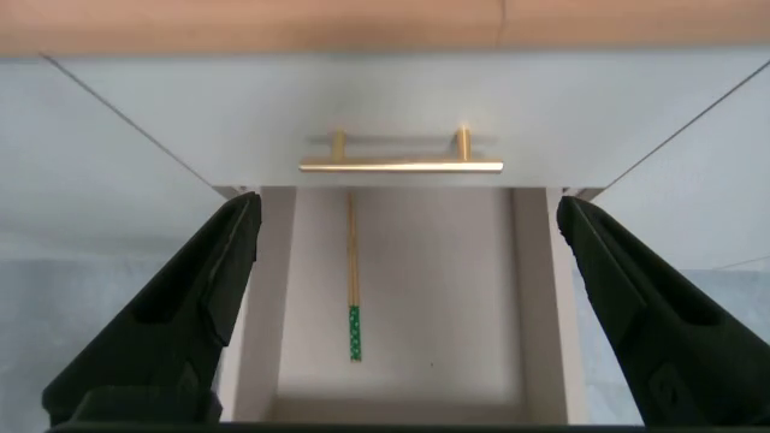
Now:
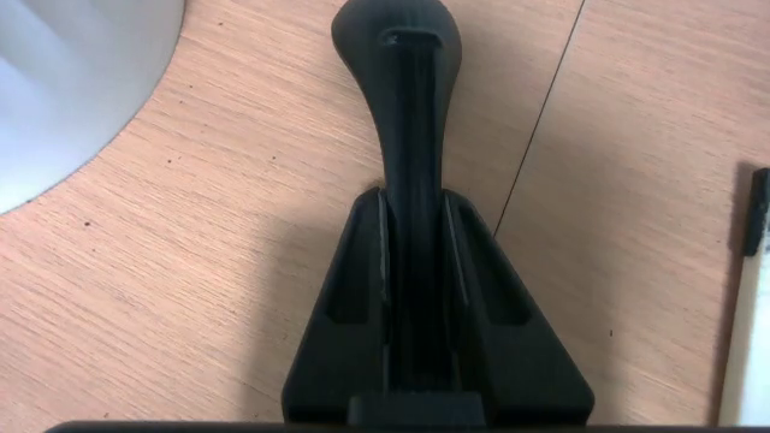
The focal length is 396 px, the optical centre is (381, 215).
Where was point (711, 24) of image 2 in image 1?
out of view
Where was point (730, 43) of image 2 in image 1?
out of view
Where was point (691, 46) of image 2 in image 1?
out of view
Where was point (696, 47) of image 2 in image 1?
out of view
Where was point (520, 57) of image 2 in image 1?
out of view
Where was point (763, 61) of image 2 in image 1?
out of view
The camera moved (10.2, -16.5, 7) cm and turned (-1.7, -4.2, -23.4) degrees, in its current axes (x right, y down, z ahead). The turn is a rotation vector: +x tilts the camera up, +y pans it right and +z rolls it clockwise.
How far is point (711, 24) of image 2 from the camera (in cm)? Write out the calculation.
Same point in image 1: out of view, so can't triangulate
Depth ≈ 16.5 cm
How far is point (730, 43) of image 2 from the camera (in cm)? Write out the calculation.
Same point in image 1: out of view, so can't triangulate
Depth ≈ 16.1 cm
